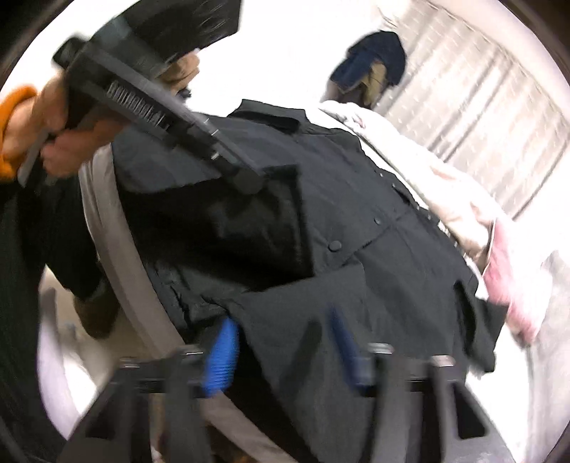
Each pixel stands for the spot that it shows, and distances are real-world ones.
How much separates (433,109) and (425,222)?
6.709 feet

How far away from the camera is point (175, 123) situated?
8.7 centimetres

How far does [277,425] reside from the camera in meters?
0.127

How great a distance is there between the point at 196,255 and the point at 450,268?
1.845ft

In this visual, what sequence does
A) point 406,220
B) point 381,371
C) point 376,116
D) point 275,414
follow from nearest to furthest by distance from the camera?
point 381,371, point 275,414, point 406,220, point 376,116

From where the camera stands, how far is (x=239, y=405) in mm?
132

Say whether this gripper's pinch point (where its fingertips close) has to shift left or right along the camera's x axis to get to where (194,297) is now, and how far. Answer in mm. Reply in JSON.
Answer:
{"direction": "left", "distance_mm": 76}

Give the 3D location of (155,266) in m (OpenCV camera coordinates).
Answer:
(-0.113, 0.016, 0.168)

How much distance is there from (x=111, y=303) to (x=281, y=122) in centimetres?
59.5

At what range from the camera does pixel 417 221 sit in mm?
532

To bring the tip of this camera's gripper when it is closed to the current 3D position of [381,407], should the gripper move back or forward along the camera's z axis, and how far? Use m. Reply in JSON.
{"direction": "back", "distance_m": 0.084}

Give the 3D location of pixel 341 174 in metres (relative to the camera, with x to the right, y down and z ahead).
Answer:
(0.121, -0.160, 0.446)

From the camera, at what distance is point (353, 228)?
323 mm

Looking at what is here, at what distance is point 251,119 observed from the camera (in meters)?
0.400

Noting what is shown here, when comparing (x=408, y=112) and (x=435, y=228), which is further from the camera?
(x=408, y=112)

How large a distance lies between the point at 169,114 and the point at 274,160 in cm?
27.1

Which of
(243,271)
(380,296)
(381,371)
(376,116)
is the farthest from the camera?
(376,116)

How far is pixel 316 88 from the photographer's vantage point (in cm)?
168.5

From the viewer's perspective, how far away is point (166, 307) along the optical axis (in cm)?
15.4

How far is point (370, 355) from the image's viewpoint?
7.0cm

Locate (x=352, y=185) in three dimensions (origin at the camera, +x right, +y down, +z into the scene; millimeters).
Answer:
(144, -135, 440)

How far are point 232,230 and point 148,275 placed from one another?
0.280 feet

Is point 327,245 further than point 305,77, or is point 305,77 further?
point 305,77

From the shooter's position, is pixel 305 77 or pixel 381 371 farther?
pixel 305 77

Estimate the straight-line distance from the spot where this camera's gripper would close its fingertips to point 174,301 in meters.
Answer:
0.097

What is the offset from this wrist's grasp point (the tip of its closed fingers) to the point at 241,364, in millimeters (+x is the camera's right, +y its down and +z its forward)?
(-32, 47, 11)

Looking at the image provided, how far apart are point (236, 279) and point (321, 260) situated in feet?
0.336
